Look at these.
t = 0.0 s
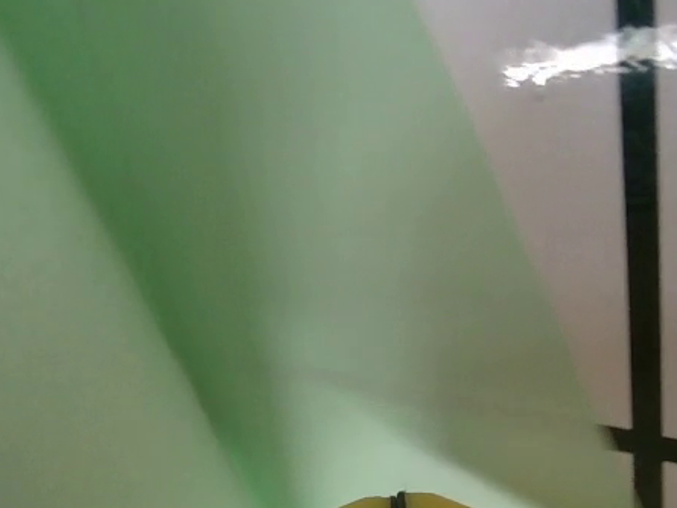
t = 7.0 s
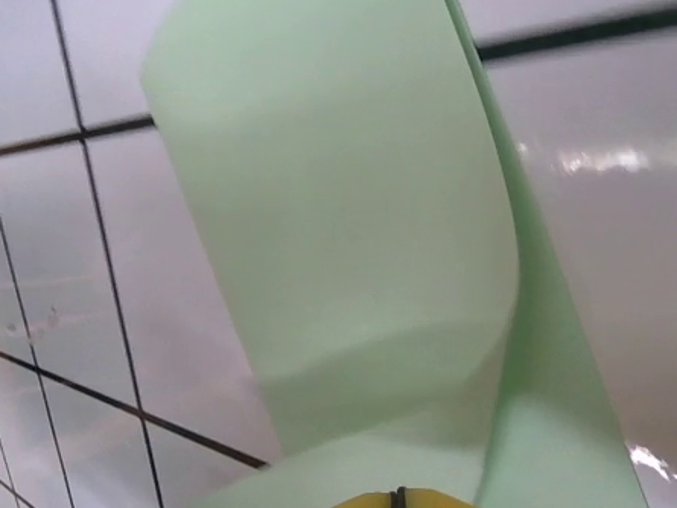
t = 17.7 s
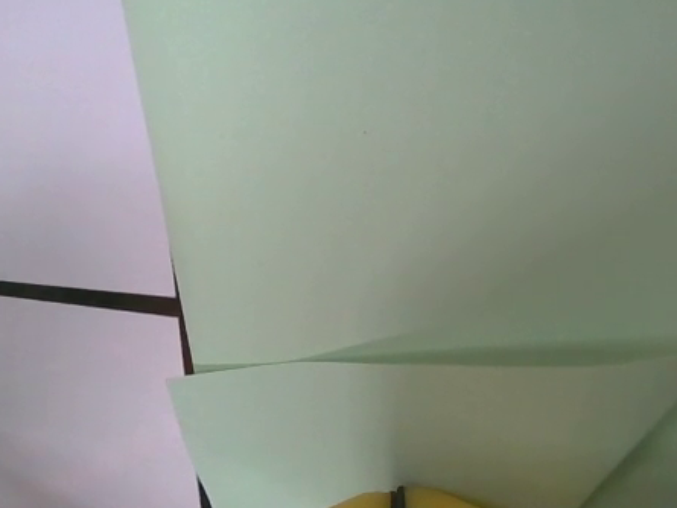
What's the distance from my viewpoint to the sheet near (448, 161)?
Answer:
approximately 80 millimeters
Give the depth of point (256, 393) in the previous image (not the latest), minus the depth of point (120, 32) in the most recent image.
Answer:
51 millimeters
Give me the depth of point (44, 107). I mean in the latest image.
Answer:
approximately 135 millimeters
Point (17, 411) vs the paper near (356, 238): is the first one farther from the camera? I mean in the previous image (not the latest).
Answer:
yep
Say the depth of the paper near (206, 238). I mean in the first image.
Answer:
approximately 120 millimeters
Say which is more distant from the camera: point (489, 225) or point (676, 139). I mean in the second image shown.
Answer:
point (489, 225)
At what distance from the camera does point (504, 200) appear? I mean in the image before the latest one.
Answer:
approximately 103 millimeters
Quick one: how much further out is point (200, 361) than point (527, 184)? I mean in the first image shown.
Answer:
approximately 65 millimeters
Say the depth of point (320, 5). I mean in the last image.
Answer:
approximately 90 millimeters
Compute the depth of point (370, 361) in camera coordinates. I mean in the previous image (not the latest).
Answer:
approximately 134 millimeters
